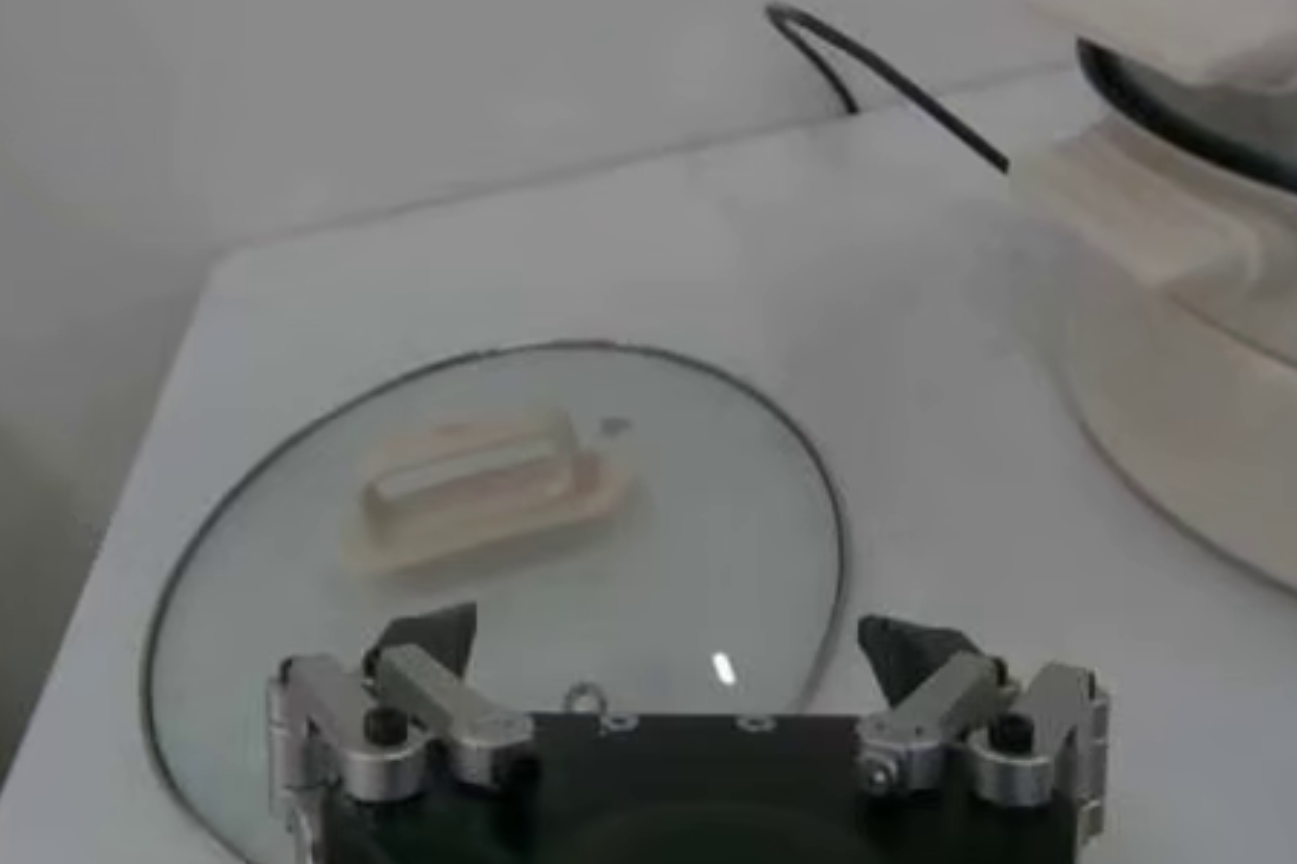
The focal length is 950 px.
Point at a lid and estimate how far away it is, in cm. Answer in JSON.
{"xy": [573, 486], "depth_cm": 36.1}
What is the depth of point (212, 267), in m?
0.662
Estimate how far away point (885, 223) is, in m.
0.550
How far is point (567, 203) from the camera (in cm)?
62.9
